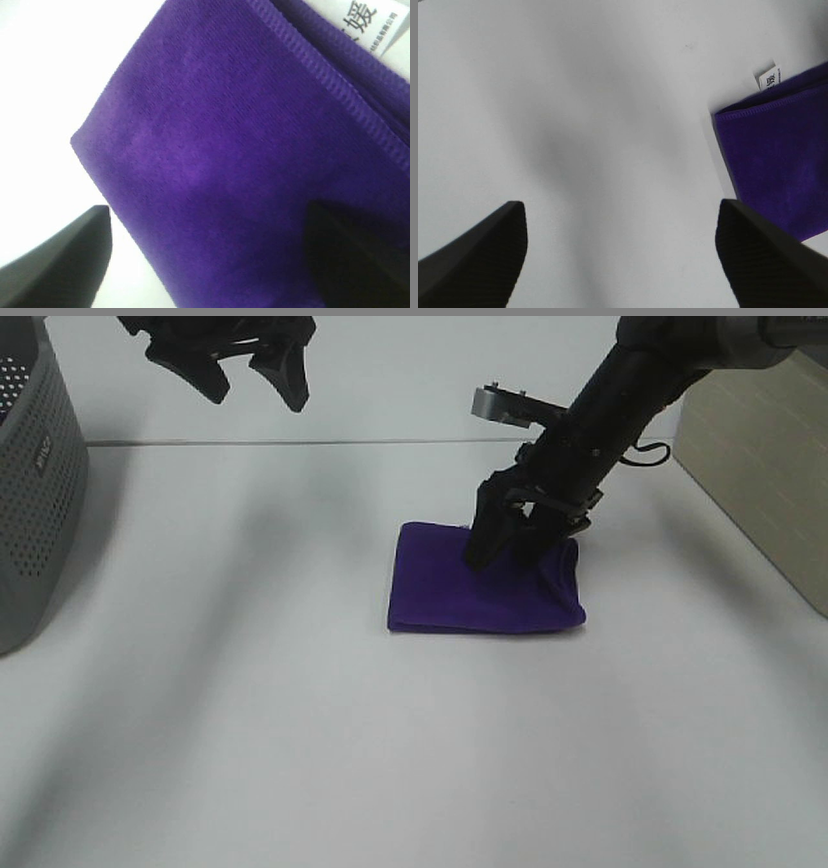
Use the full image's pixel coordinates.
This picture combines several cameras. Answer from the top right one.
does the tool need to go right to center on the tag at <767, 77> yes
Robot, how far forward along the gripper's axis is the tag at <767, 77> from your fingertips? 8 inches along the approach axis.
